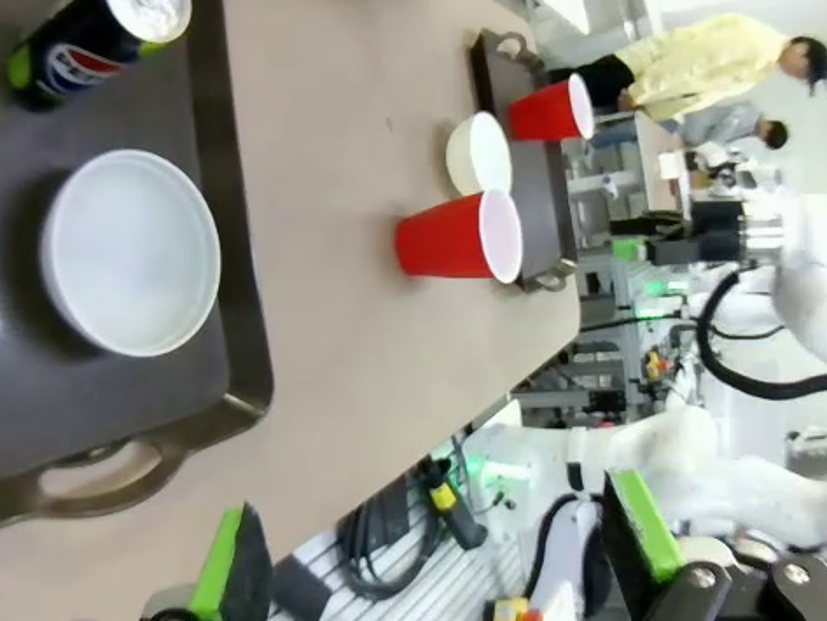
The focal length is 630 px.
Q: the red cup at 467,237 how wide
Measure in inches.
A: 3.1 in
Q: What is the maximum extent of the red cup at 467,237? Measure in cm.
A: 13.5 cm
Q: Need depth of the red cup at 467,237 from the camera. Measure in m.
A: 0.620 m
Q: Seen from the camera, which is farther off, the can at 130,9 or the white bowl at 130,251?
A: the white bowl
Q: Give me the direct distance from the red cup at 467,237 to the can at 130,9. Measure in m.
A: 0.414 m
